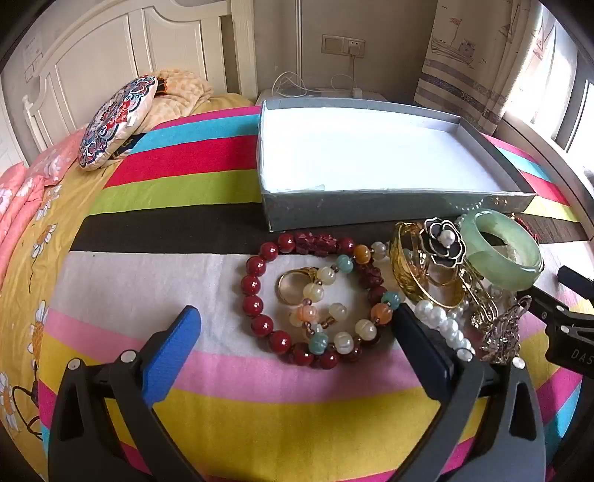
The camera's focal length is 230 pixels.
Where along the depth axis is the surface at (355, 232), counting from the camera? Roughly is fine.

~15 centimeters.

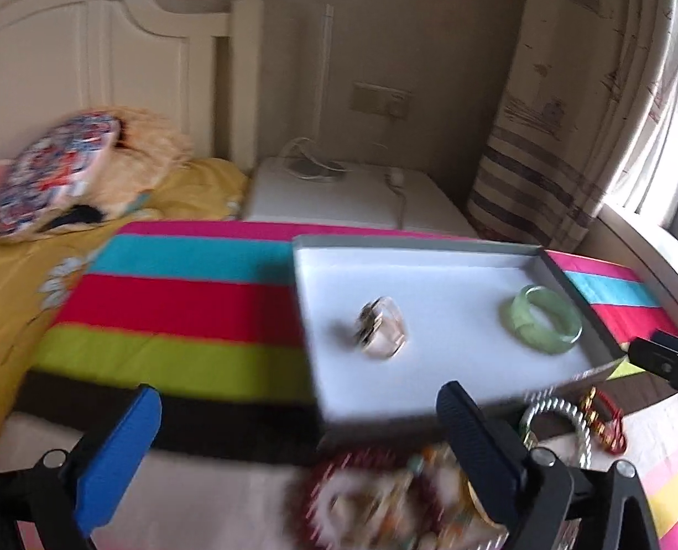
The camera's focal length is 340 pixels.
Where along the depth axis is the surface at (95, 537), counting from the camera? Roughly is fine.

~10 centimeters.

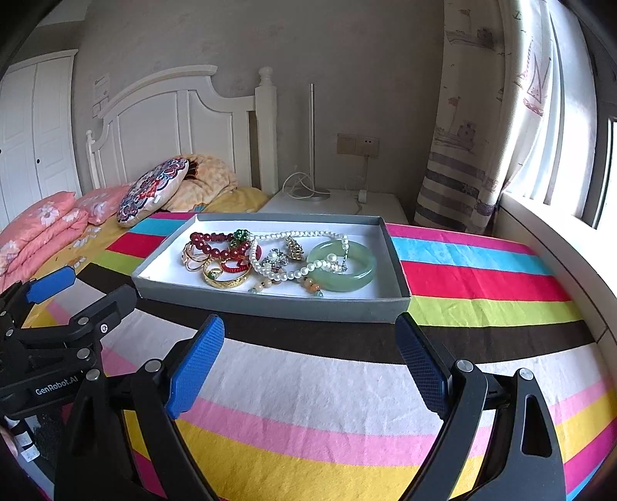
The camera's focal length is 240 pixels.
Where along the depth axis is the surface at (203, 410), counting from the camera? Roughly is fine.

~13 centimeters.

